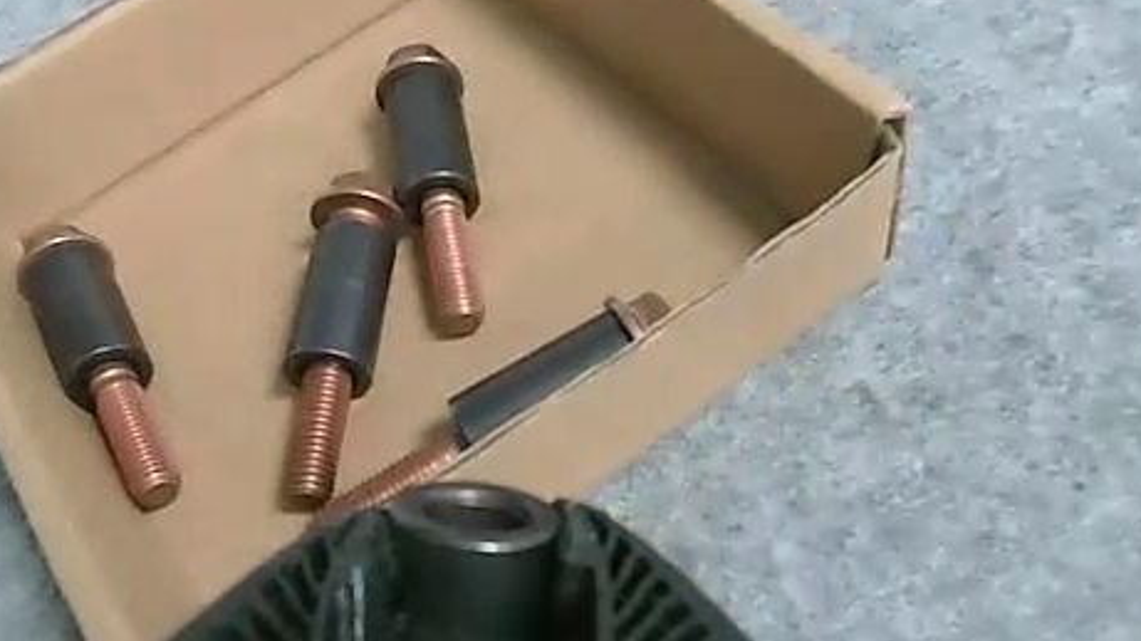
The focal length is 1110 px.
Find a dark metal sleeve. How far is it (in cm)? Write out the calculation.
Location: (85, 322)
Endpoints: (41, 336), (124, 303)
Size in pixels = sqrt((124 - 41)**2 + (336 - 303)**2) = 89 px
Physical size ~ 1.8 cm
Depth = focal length * physical size / size in pixels = 1110 * 1.8 / 89 = 22.4 cm
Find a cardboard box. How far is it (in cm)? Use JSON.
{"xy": [674, 144], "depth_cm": 24.6}
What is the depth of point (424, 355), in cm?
22.8
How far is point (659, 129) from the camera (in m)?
0.25
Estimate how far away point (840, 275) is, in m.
0.20
